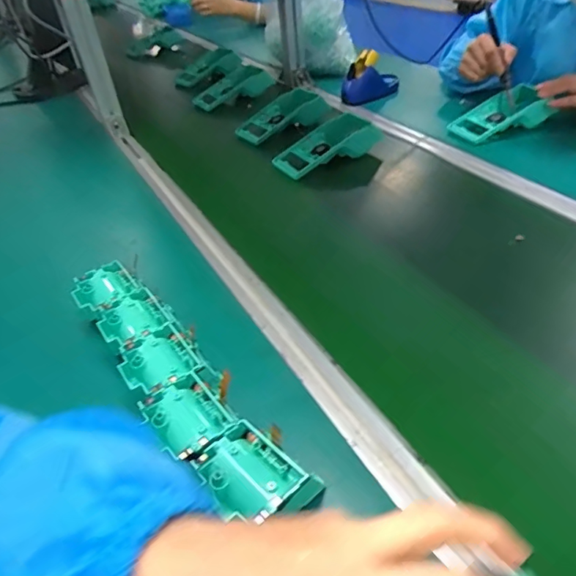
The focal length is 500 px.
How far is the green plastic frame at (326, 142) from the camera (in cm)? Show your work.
Opposite edges: (274, 167), (373, 124)
Real size ≈ 18.5 cm
Size in the image = √((373 - 274)² + (167 - 124)²) = 108 px
Depth = focal length · real size / size in the image = 500 · 18.5 / 108 = 85.6 cm
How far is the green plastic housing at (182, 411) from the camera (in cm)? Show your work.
Opposite edges: (160, 389), (205, 448)
Real size ≈ 6.5 cm
Size in the image = √((205 - 160)² + (448 - 389)²) = 74 px
Depth = focal length · real size / size in the image = 500 · 6.5 / 74 = 43.9 cm
